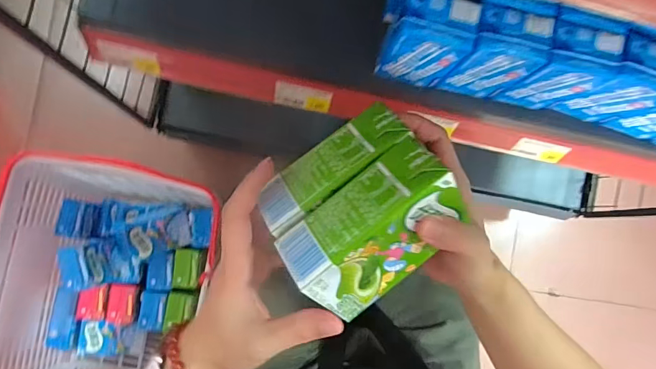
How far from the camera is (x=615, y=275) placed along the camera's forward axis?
3.920ft

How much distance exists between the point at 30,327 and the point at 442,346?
2.200 ft

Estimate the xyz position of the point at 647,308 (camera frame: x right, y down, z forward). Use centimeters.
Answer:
(88.3, 34.3, 111.2)

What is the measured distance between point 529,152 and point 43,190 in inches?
27.64

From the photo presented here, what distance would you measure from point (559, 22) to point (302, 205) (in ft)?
0.930

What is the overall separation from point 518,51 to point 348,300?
0.262 m

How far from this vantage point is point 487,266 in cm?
29.6

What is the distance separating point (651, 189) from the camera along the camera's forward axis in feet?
2.054

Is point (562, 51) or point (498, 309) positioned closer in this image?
point (498, 309)

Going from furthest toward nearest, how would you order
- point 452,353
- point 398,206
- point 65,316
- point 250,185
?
point 65,316 > point 452,353 > point 250,185 > point 398,206

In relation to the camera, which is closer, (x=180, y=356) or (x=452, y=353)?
(x=180, y=356)

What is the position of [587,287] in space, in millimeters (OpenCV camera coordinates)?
(811, 324, 1269)

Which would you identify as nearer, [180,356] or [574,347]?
[180,356]

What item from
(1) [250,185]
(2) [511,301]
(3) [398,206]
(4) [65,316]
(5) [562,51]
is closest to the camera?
(3) [398,206]

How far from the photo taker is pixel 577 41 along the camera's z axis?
1.182 feet

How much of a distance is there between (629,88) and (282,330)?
1.250ft

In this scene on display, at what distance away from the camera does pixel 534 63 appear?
1.218 feet

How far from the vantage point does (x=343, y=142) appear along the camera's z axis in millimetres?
272

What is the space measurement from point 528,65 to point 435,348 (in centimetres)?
31.8

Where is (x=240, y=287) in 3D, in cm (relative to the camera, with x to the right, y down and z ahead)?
(-5.4, 6.5, 26.1)

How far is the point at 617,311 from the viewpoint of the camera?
1.188 metres

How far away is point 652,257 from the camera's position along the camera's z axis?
1.100m

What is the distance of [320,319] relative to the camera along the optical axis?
242mm
